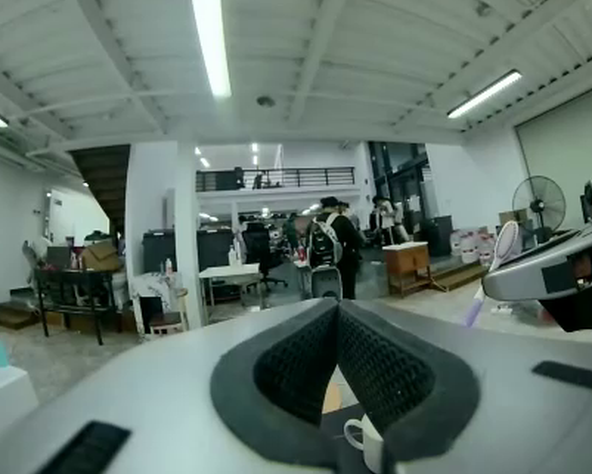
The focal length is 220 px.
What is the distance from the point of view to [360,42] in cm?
150.9

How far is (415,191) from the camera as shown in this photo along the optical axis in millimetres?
4781

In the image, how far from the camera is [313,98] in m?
2.50

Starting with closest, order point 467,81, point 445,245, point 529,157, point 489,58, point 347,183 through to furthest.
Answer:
1. point 489,58
2. point 467,81
3. point 529,157
4. point 445,245
5. point 347,183

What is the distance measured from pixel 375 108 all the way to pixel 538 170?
322.4 centimetres

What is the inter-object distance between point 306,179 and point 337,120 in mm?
2329

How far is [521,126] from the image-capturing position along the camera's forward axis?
2.44m

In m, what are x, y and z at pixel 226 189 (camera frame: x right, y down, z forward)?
(-1.887, -1.221, 5.882)

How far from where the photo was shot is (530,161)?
8.192 ft

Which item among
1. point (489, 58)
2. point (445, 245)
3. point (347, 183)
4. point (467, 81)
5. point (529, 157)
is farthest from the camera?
point (347, 183)

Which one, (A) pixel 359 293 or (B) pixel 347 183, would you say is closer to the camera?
(A) pixel 359 293

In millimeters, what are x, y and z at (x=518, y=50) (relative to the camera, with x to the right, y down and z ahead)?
(2461, -1981, 1153)

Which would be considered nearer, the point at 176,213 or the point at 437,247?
the point at 176,213

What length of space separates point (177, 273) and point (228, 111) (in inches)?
86.29

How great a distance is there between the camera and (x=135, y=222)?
3.03 meters

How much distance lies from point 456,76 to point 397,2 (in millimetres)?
1450

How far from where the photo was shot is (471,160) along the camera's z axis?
3.54 metres

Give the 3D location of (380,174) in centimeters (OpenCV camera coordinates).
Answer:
(202.3, -146.7, 495.3)

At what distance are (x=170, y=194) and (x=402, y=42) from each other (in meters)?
4.53

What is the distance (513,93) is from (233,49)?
408.5cm

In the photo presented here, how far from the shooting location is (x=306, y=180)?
17.636 ft

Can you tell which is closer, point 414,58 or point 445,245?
point 414,58

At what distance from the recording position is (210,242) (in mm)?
3055
